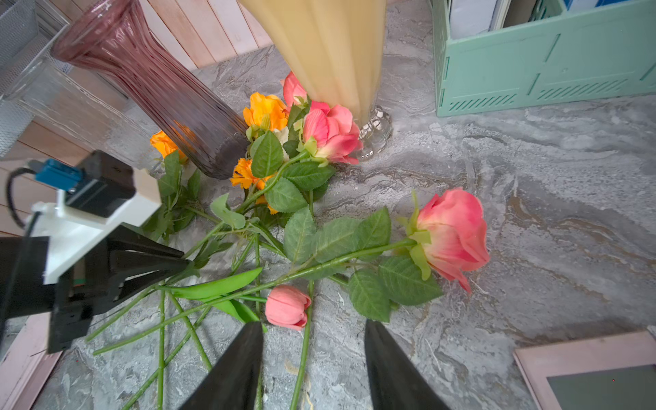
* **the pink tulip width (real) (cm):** 4.1
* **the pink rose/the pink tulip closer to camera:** pink rose
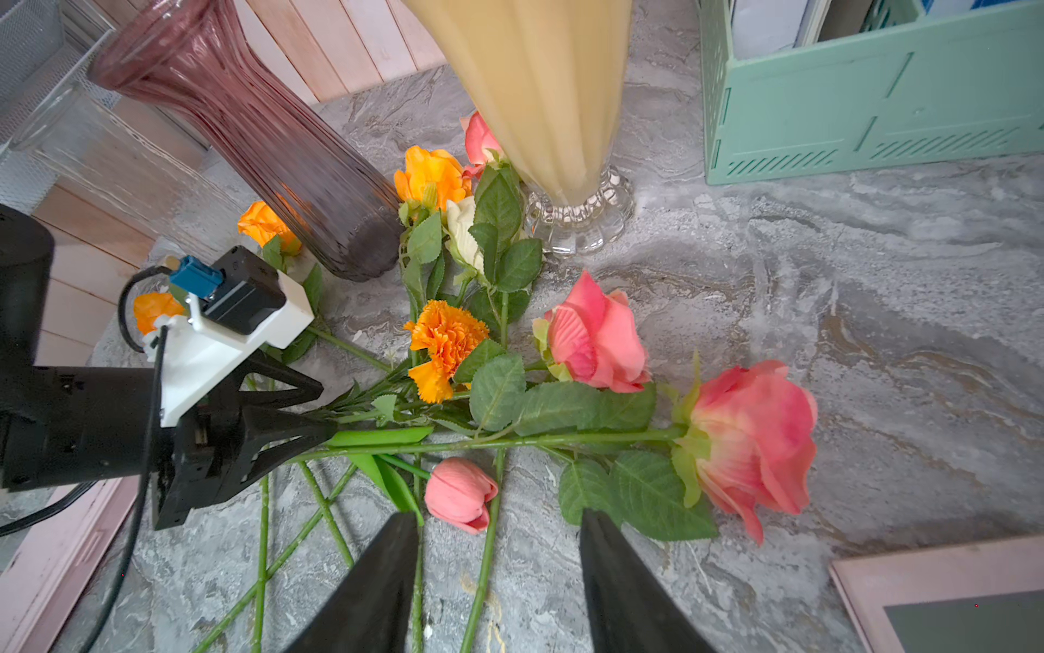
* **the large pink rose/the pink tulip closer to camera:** large pink rose
